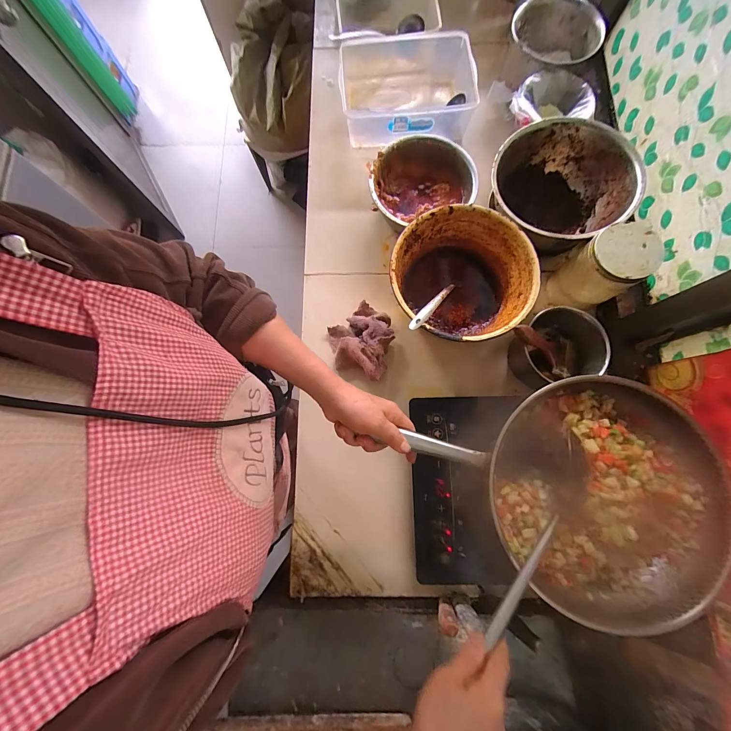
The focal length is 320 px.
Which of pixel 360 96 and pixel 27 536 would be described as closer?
pixel 27 536

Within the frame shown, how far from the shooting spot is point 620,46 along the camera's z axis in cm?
67.9

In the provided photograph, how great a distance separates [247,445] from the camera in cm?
31.9

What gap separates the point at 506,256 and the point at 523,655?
68.7cm

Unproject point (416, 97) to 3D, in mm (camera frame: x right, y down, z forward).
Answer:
(125, -652, 780)

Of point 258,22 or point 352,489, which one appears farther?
point 258,22

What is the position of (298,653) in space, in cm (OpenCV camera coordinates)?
(-11.0, 47.0, 52.3)

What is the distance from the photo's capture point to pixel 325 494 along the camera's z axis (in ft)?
1.954

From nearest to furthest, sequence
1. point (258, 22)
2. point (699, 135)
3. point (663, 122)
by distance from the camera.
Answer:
point (699, 135), point (663, 122), point (258, 22)

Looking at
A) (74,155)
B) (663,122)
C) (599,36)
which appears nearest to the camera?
(663,122)

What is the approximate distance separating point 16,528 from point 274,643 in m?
0.525

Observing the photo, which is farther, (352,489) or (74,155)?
(74,155)

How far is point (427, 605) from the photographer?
55.0 centimetres

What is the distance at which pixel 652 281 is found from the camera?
59.0 cm

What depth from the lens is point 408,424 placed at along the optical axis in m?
0.444

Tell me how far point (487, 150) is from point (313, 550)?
1009 millimetres

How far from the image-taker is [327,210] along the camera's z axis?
71.8 centimetres

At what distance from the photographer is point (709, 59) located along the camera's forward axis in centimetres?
50.4

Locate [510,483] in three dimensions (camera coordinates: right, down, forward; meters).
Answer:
(0.230, 0.188, 0.510)

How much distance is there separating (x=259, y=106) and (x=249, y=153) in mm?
430

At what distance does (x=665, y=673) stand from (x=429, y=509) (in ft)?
1.340

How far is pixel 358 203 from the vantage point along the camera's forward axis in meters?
0.720

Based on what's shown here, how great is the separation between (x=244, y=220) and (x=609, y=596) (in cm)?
196.8
